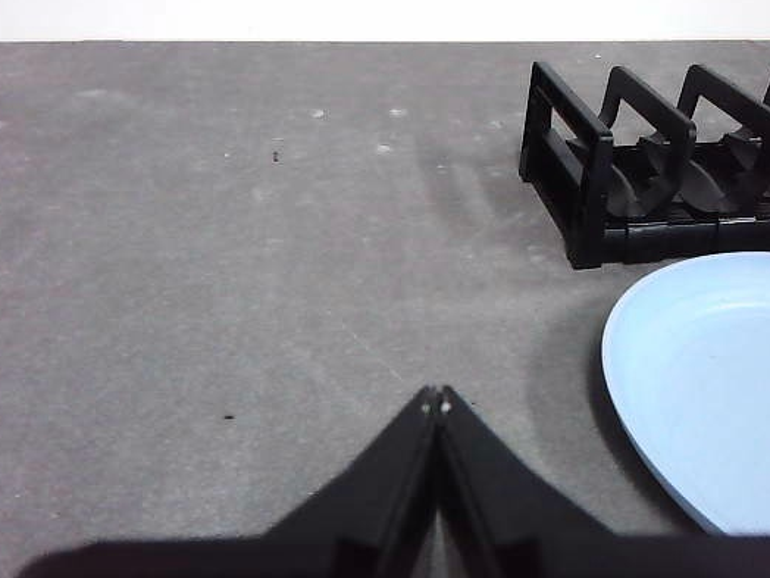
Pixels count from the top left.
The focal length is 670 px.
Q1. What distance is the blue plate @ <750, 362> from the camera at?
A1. approximately 30.7 centimeters

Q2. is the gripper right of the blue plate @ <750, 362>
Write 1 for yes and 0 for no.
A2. 0

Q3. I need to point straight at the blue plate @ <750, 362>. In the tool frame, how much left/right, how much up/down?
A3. 14.4 centimeters right, 7.4 centimeters down

